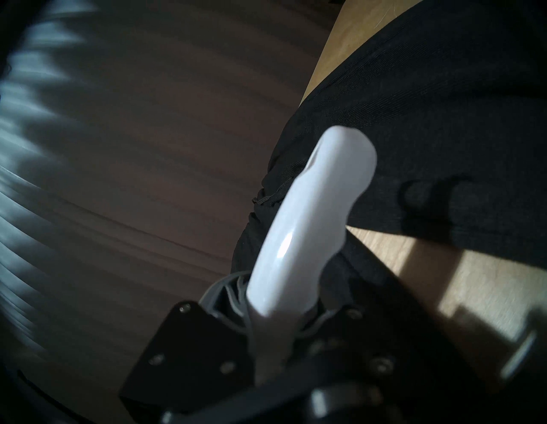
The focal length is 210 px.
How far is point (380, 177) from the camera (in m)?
0.11
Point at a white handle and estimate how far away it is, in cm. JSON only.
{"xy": [306, 233], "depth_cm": 7.9}
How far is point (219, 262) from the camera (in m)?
1.21
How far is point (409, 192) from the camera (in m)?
0.10
